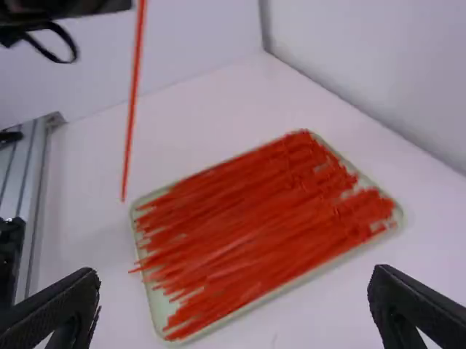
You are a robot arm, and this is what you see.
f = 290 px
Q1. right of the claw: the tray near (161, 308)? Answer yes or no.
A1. No.

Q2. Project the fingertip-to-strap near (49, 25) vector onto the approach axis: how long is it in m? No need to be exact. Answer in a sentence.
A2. In the pointing direction, the distance still to close between the jaws and the strap near (49, 25) is 0.15 m.

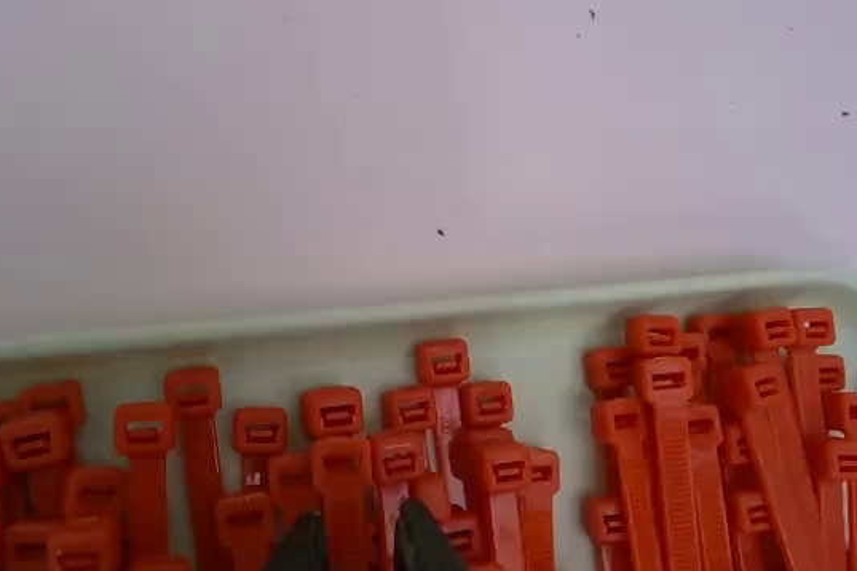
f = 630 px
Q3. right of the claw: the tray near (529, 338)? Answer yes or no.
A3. Yes.

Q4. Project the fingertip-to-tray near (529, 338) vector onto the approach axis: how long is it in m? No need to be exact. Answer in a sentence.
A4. In the pointing direction, the distance still to close between the jaws and the tray near (529, 338) is 0.04 m.

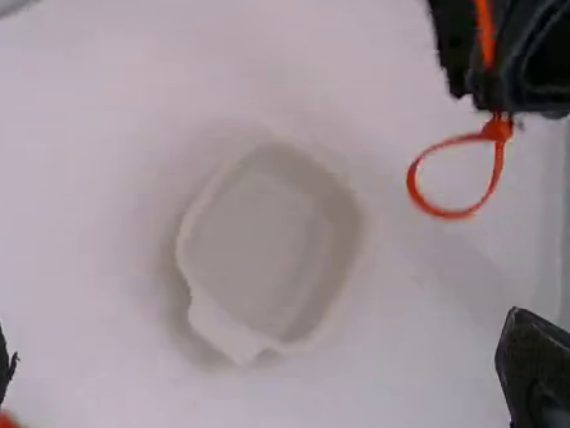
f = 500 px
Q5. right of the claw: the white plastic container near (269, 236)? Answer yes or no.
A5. Yes.

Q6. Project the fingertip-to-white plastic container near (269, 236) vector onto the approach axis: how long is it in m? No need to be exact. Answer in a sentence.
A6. In the pointing direction, the distance still to close between the jaws and the white plastic container near (269, 236) is 0.31 m.

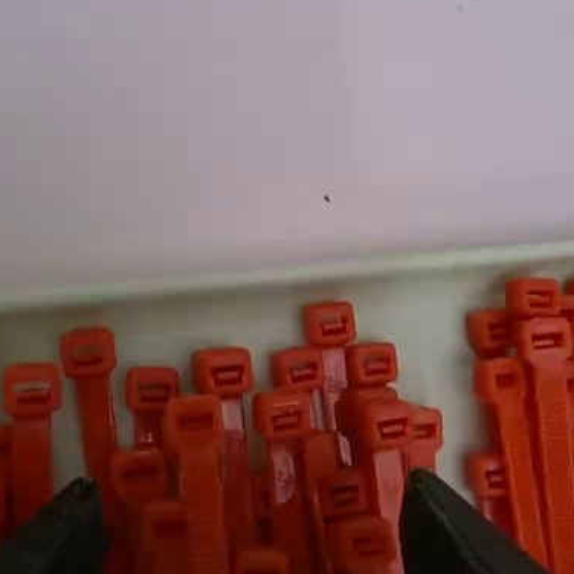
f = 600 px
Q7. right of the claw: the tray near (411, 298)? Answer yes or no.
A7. Yes.

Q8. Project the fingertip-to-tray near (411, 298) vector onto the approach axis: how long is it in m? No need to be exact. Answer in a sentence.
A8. In the pointing direction, the distance still to close between the jaws and the tray near (411, 298) is 0.04 m.

